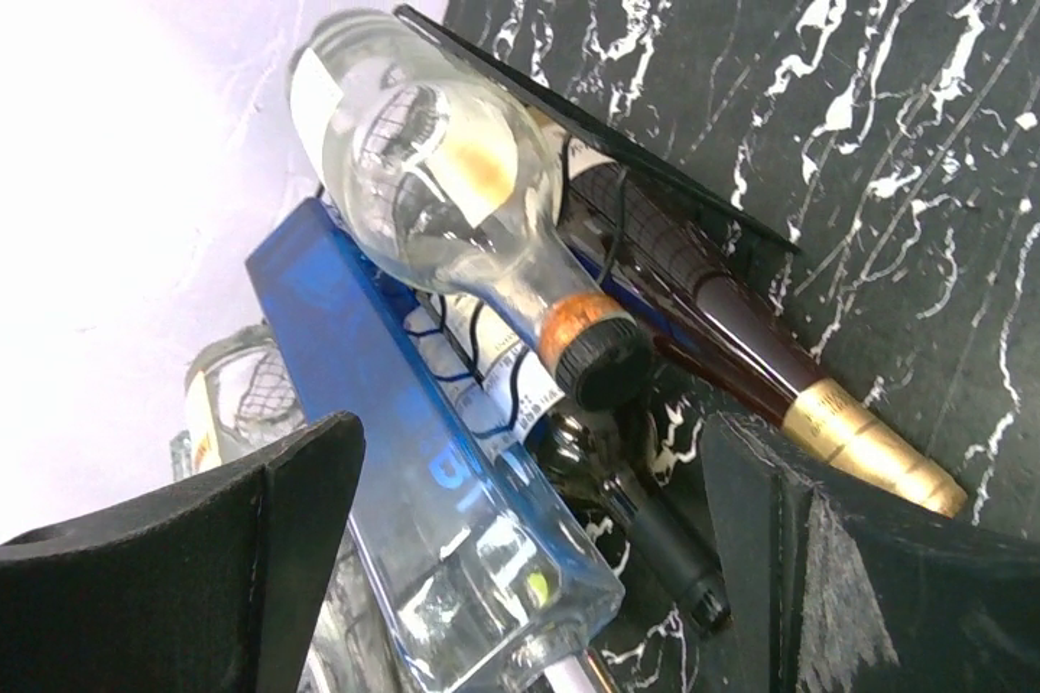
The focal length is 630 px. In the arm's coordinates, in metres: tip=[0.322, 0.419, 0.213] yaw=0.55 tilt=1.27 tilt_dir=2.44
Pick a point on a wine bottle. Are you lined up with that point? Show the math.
Wine bottle: at (584, 443)
Spot straight below the gripper: (848, 468)
Error right in the picture ≈ -0.098 m
Error up in the picture ≈ 0.014 m
Picture right, in the arm's axes = (cos(yaw), sin(yaw)) = (cos(0.55), sin(0.55)) = (0.853, 0.523)
Picture up, in the arm's axes = (-sin(yaw), cos(yaw)) = (-0.523, 0.853)
Move = error right × picture right + error up × picture up = -0.098 × (0.853, 0.523) + 0.014 × (-0.523, 0.853) = (-0.091, -0.039) m
New position = tip + move = (0.322, 0.419) + (-0.091, -0.039) = (0.231, 0.380) m
Distance to move = √((-0.091)² + (-0.039)²) = 0.099 m
Lined up (within 0.02 m)? 0.099 ≥ 0.02, so no
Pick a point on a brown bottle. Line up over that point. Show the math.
Brown bottle: at (715, 325)
Spot straight below the gripper: (848, 468)
Error right in the picture ≈ -0.027 m
Error up in the picture ≈ 0.060 m
Picture right, in the arm's axes = (cos(yaw), sin(yaw)) = (cos(0.55), sin(0.55)) = (0.853, 0.523)
Picture up, in the arm's axes = (-sin(yaw), cos(yaw)) = (-0.523, 0.853)
Move = error right × picture right + error up × picture up = -0.027 × (0.853, 0.523) + 0.060 × (-0.523, 0.853) = (-0.054, 0.037) m
New position = tip + move = (0.322, 0.419) + (-0.054, 0.037) = (0.268, 0.456) m
Distance to move = √((-0.054)² + 0.037²) = 0.065 m
Lined up before the move (within 0.02 m)? 0.065 ≥ 0.02, so no
